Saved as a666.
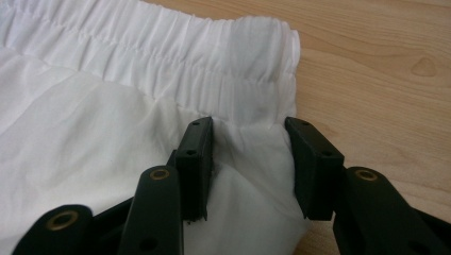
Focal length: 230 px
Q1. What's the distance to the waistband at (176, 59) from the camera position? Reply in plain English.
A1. The waistband at (176, 59) lies at roughly 12.6 cm from the camera.

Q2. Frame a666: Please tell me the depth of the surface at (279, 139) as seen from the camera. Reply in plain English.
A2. The photo places the surface at (279, 139) at a depth of 9.1 cm.

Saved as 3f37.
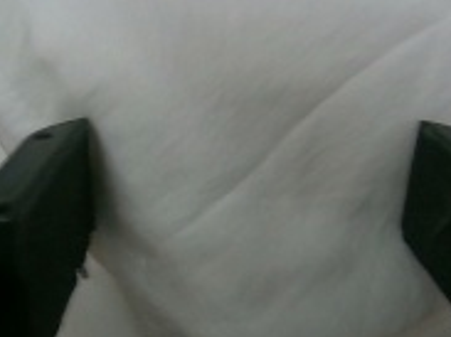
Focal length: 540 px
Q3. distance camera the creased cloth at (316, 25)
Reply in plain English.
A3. From the lens, the creased cloth at (316, 25) is about 12.7 cm away.

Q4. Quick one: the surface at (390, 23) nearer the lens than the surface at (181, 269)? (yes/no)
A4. No

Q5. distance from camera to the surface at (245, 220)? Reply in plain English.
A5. The range from the camera to the surface at (245, 220) is 10.7 cm.

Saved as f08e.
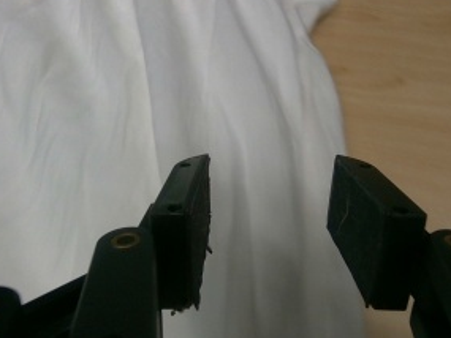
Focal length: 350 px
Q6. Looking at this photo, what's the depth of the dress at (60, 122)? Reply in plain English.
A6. The dress at (60, 122) has a depth from the camera of 20.3 cm.

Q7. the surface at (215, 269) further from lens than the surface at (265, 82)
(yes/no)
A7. No

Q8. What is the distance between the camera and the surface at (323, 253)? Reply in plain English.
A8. The surface at (323, 253) lies at roughly 14.8 cm from the camera.

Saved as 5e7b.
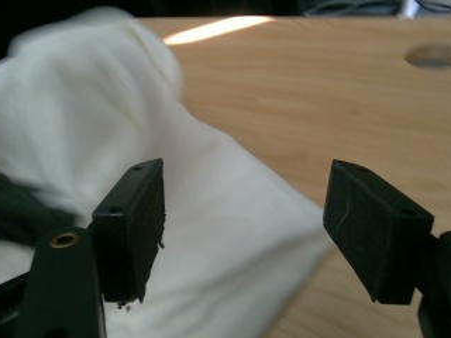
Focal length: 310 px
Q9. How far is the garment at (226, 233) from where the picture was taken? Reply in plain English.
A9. From the look of it, the garment at (226, 233) is 20.5 cm from the camera.

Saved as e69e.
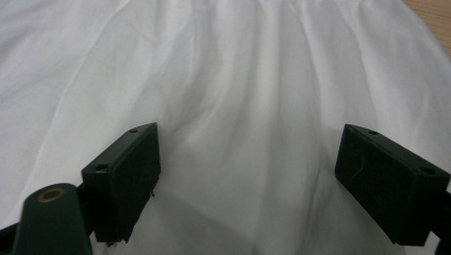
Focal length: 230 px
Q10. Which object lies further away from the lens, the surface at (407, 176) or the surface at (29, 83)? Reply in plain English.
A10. Between the surface at (407, 176) and the surface at (29, 83), the one lying at greater depth is the surface at (29, 83).

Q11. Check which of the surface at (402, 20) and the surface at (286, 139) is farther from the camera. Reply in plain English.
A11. Of the surface at (402, 20) and the surface at (286, 139), the one sitting further away is the surface at (402, 20).

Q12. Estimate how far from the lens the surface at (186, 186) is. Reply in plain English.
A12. From the lens, the surface at (186, 186) is about 9.8 cm away.

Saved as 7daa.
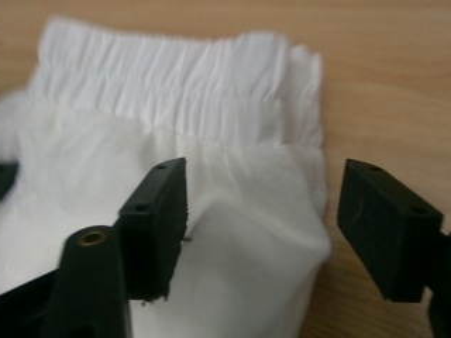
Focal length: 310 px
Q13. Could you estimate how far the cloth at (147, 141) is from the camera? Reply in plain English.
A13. The photo places the cloth at (147, 141) at a depth of 15.7 cm.

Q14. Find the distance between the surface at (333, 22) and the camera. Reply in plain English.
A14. The camera sees the surface at (333, 22) at a depth of 17.6 cm.

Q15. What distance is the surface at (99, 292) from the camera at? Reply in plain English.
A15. The surface at (99, 292) lies at roughly 5.4 cm from the camera.

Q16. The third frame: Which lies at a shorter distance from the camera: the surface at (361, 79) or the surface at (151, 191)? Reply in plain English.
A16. Between the surface at (151, 191) and the surface at (361, 79), the nearer to the camera turns out to be the surface at (151, 191).

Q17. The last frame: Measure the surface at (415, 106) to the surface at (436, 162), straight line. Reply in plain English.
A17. The real-world distance between the surface at (415, 106) and the surface at (436, 162) is approximately 3.0 cm.

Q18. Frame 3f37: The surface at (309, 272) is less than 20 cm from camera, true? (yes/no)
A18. Yes

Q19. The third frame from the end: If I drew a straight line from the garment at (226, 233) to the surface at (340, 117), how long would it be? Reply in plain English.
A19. Between the garment at (226, 233) and the surface at (340, 117), the distance is 14.5 cm.

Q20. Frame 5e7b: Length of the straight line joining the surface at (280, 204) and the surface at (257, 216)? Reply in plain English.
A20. The distance separating the surface at (280, 204) and the surface at (257, 216) is roughly 1.9 cm.

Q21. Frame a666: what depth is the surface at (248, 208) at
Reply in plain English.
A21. The distance between the lens and the surface at (248, 208) is 8.3 cm.

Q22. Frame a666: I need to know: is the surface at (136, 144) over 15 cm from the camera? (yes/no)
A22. No

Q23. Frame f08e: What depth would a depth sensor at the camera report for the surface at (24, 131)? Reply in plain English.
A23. From where the picture was taken, the surface at (24, 131) is about 20.1 cm away.

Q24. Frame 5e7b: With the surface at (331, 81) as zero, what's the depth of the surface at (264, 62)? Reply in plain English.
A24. Depth-wise, the surface at (264, 62) exceeds the surface at (331, 81) by 5.4 cm.

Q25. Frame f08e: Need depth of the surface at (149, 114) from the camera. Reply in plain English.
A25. The surface at (149, 114) appears at a camera distance of 20.2 cm.

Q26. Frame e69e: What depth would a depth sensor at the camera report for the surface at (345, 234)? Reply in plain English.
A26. From where the picture was taken, the surface at (345, 234) is about 8.9 cm away.

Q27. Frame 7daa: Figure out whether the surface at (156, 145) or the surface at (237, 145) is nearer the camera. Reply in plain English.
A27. Between the surface at (237, 145) and the surface at (156, 145), the one that comes first in depth is the surface at (237, 145).

